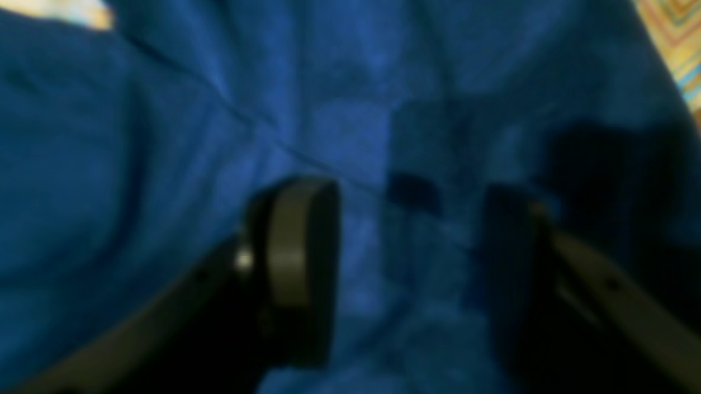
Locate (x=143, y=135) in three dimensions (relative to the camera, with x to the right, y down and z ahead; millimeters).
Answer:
(-82, -24, 195)

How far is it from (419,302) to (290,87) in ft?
0.315

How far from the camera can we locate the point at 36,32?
7.89 inches

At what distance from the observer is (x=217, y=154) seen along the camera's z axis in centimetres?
18.8

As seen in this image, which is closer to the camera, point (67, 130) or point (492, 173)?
point (492, 173)

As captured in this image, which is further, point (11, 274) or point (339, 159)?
point (11, 274)

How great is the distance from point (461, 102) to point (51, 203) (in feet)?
0.588

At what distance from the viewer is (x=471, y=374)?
0.577 feet

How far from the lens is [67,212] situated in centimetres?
21.0

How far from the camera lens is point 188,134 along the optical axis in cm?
19.0

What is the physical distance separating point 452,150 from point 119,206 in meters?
0.140

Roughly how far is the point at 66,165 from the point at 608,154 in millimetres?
216

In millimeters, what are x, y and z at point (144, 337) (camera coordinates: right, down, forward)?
(-30, 21, 69)

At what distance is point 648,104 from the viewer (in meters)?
0.144

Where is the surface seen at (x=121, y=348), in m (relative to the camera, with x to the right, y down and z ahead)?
(-0.032, 0.022, 0.067)

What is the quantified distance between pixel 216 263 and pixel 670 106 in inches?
5.87

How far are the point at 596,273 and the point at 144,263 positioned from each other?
18.3cm

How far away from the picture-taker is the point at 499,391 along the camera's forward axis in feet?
0.572

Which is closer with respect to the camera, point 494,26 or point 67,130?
point 494,26

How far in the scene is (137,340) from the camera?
0.223 feet

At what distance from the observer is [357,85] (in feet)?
0.556
